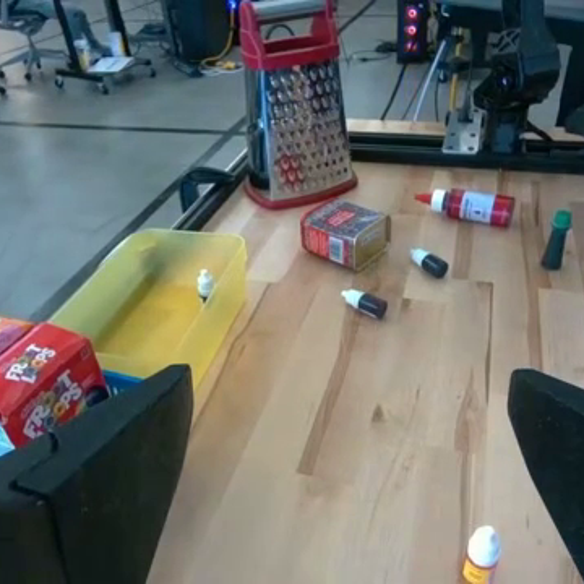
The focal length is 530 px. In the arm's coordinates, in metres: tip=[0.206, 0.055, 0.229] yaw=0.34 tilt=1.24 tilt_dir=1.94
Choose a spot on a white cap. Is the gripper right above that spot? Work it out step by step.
White cap: at (485, 545)
Spot straight below the gripper: below the picture
Offset right in the picture ≈ 0.068 m
Offset up in the picture ≈ 0.059 m
Picture right, in the arm's axes = (cos(yaw), sin(yaw)) = (cos(0.34), sin(0.34)) = (0.943, 0.333)
Picture up, in the arm's axes = (-sin(yaw), cos(yaw)) = (-0.333, 0.943)
Move = offset right * picture right + offset up * picture up = 0.068 * (0.943, 0.333) + 0.059 * (-0.333, 0.943) = (0.044, 0.078) m
Target = tip + move = (0.206, 0.055) + (0.044, 0.078) = (0.250, 0.133) m
Length of the move = sqrt(0.044^2 + 0.078^2) = 0.090 m
Lined up (within 0.02 m)? 0.090 >= 0.02, so no
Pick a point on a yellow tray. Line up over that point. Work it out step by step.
Yellow tray: at (135, 309)
Spot straight below the gripper: below the picture
Offset right in the picture ≈ -0.187 m
Offset up in the picture ≈ 0.302 m
Picture right, in the arm's axes = (cos(yaw), sin(yaw)) = (cos(0.34), sin(0.34)) = (0.943, 0.333)
Picture up, in the arm's axes = (-sin(yaw), cos(yaw)) = (-0.333, 0.943)
Move = offset right * picture right + offset up * picture up = -0.187 * (0.943, 0.333) + 0.302 * (-0.333, 0.943) = (-0.277, 0.223) m
Target = tip + move = (0.206, 0.055) + (-0.277, 0.223) = (-0.071, 0.278) m
Length of the move = sqrt((-0.277)^2 + 0.223^2) = 0.356 m
Lined up before the move (within 0.02 m)? 0.356 >= 0.02, so no
